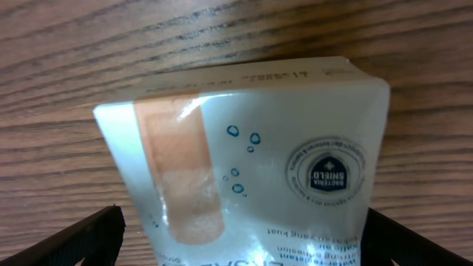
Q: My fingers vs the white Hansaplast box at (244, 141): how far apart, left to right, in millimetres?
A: 3 millimeters right.
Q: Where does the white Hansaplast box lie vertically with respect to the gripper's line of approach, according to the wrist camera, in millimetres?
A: 41 millimeters up.
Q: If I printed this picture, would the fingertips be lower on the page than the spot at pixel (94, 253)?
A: No.
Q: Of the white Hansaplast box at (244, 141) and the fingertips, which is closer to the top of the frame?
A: The white Hansaplast box at (244, 141).
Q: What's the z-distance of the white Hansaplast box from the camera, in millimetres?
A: 66 millimeters.
